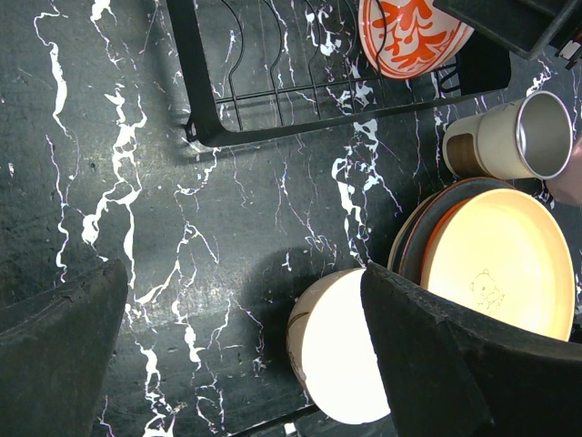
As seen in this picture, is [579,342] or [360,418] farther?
[579,342]

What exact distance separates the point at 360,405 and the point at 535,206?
253 millimetres

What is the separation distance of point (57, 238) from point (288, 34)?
24.8cm

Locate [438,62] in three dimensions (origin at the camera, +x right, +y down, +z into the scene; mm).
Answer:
(119, -126, 332)

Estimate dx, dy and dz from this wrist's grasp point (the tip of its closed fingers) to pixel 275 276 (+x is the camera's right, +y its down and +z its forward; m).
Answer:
(0.005, 0.030, 0.187)

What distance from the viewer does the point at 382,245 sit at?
390 mm

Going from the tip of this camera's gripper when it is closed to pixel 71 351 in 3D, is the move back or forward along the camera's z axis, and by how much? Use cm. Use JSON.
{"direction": "back", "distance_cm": 5.1}

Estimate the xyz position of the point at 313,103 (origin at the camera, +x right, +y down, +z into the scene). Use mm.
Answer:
(19, -101, 352)

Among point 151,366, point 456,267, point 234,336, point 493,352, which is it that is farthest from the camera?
point 456,267

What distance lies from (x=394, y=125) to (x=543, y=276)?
0.216 metres

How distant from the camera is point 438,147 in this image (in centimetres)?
42.5

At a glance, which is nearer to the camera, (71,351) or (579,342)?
(71,351)

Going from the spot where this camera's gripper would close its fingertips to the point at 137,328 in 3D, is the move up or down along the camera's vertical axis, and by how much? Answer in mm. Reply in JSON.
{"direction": "down", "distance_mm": 62}

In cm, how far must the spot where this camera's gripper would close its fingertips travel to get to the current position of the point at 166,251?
16.1

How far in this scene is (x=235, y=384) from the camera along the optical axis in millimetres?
318

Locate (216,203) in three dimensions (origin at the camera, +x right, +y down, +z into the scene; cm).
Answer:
(-5.9, -1.2, 30.9)

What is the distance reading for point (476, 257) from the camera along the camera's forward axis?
1.285 ft

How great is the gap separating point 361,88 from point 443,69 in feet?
0.329

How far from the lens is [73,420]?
9.8 centimetres

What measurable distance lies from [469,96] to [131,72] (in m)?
0.304

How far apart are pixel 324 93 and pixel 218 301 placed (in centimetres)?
20.4

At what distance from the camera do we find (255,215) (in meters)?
0.325

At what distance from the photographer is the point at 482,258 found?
39.5 cm

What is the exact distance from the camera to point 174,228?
29.3cm

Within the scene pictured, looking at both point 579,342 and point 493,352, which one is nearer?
point 493,352

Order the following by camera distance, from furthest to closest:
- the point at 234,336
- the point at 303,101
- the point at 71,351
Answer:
1. the point at 303,101
2. the point at 234,336
3. the point at 71,351

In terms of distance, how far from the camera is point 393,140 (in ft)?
1.297
